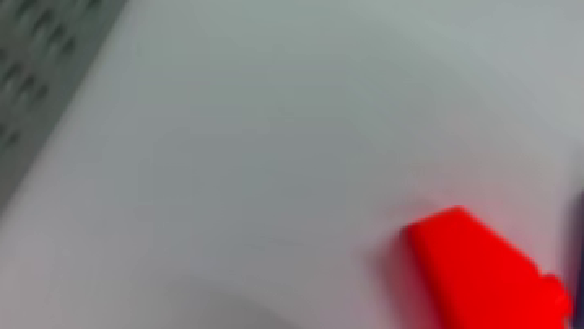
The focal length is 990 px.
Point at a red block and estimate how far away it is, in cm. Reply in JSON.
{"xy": [505, 311], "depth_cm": 19.7}
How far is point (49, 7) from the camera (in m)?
0.166
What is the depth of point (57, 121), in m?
0.211
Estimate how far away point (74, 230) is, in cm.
21.5
